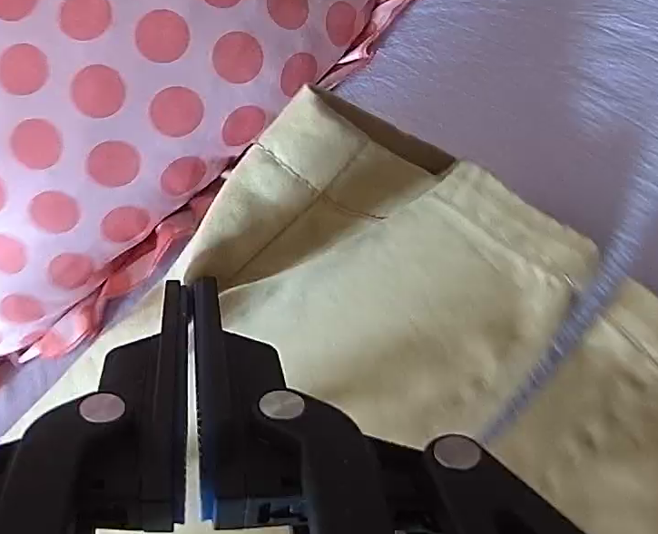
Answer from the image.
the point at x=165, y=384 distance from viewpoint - 91 mm
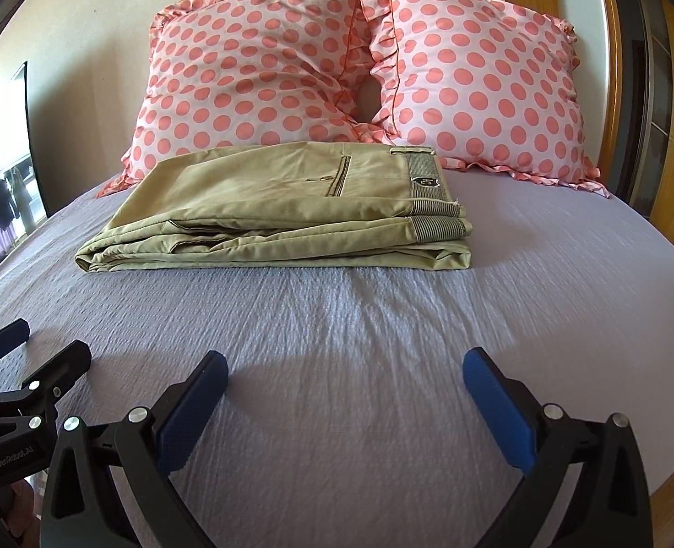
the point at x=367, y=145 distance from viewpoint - 310 mm
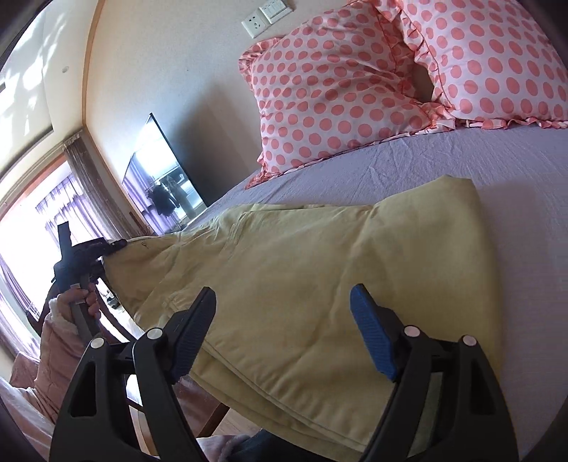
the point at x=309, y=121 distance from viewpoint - 434 mm
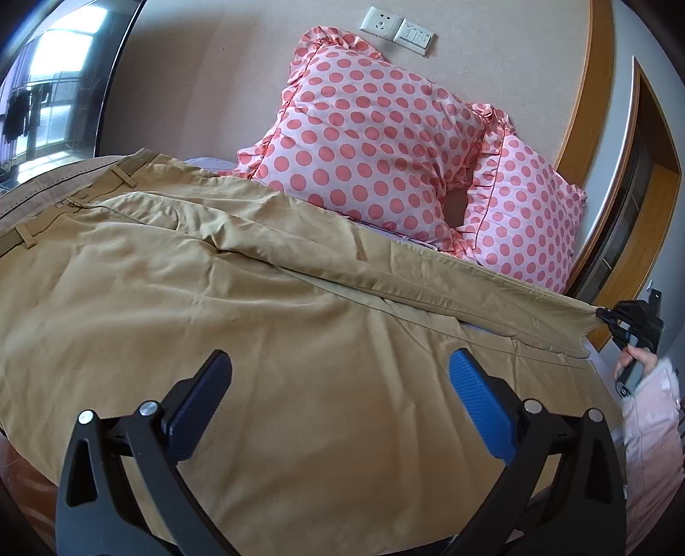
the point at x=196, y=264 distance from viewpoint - 174 mm
